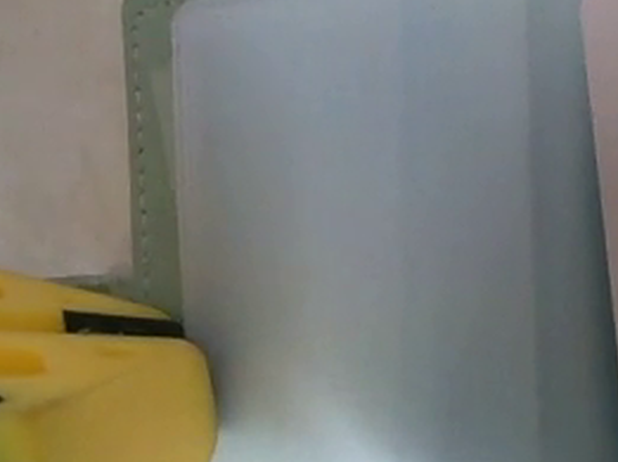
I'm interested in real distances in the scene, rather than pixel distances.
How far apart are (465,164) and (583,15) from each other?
0.073 feet

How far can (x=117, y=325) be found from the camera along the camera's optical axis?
0.13m

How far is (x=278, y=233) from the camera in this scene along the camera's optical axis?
0.391ft

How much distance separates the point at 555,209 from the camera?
95 mm

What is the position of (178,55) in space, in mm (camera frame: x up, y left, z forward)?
(24, 18, 132)

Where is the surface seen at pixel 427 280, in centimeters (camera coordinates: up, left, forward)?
(-0.6, -1.3, 10.5)

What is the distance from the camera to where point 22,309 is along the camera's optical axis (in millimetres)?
124

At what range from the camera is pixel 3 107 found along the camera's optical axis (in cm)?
15.9

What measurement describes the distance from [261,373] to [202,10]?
0.05m

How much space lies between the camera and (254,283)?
0.403ft

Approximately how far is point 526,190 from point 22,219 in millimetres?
94

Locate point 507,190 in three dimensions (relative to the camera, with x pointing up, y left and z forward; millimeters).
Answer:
(4, -21, 98)

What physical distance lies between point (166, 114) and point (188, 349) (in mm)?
36

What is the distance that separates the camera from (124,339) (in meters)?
0.12

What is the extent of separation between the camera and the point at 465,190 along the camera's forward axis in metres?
0.10

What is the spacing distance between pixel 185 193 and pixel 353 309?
34 millimetres

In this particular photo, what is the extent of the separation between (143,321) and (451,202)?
5.0cm

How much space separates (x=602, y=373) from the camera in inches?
3.69
